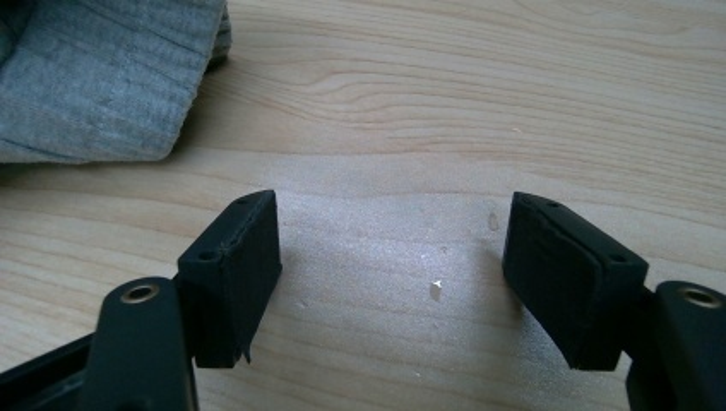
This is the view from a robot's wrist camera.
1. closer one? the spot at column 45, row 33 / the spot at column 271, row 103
The spot at column 45, row 33 is closest.
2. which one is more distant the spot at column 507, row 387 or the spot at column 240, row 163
The spot at column 240, row 163, I'd say.
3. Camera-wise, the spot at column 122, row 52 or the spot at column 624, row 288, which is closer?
Should be the spot at column 624, row 288.
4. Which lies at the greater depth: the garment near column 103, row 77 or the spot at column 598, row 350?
I think the garment near column 103, row 77.
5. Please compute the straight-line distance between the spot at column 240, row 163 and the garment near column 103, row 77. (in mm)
Close to 43 millimetres.
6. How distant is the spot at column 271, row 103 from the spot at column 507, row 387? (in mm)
I'd say 115 millimetres.
